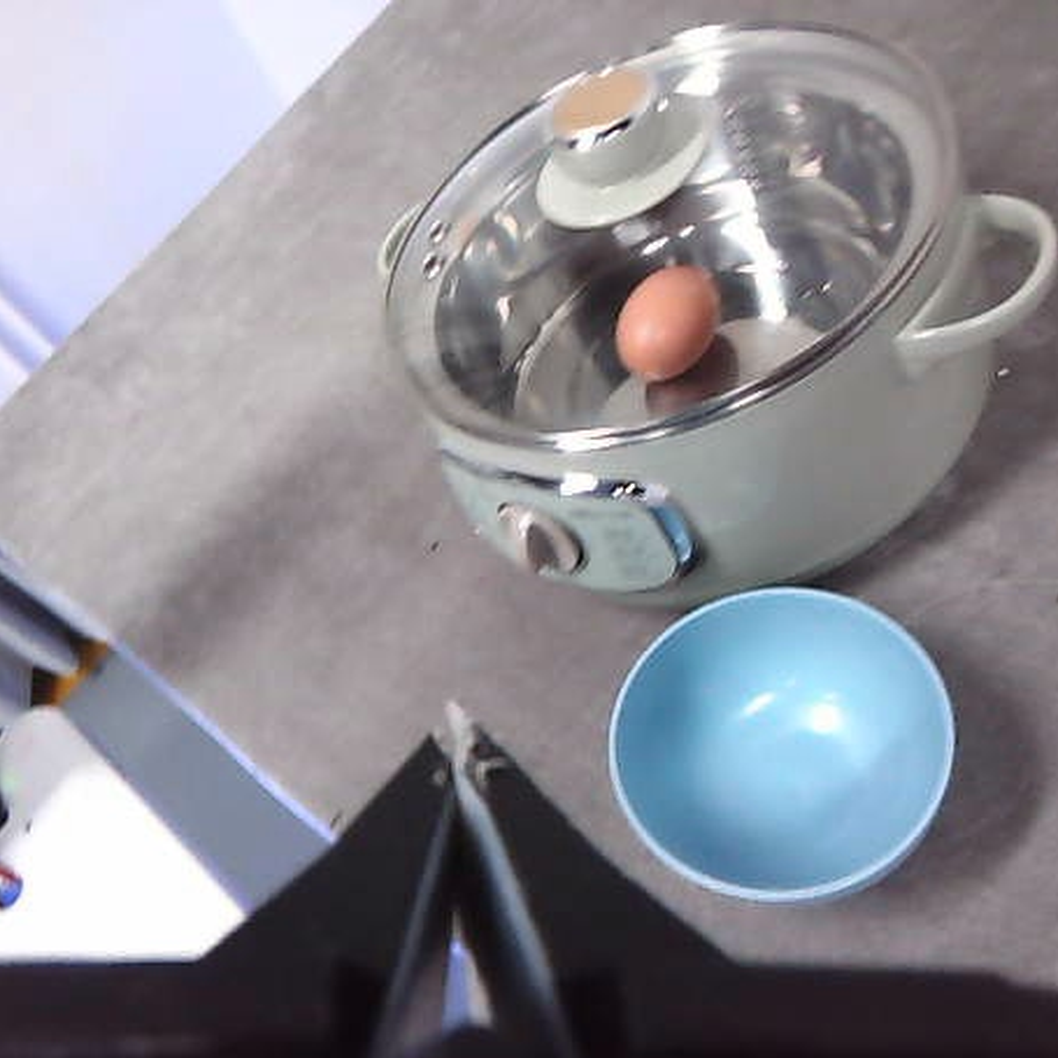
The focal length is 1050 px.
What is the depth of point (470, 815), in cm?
10.7
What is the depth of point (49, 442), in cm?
81.5
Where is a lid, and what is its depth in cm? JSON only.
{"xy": [780, 161], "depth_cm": 48.3}
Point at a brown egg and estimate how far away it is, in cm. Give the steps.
Location: (670, 312)
Edges: (668, 268), (668, 377)
Size in pixels = 377 - 268 = 109 px
Real size: about 5.0 cm
Distance from the camera = focal length * real size / size in pixels = 1050 * 5.0 / 109 = 48.2 cm
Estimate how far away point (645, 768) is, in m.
0.414
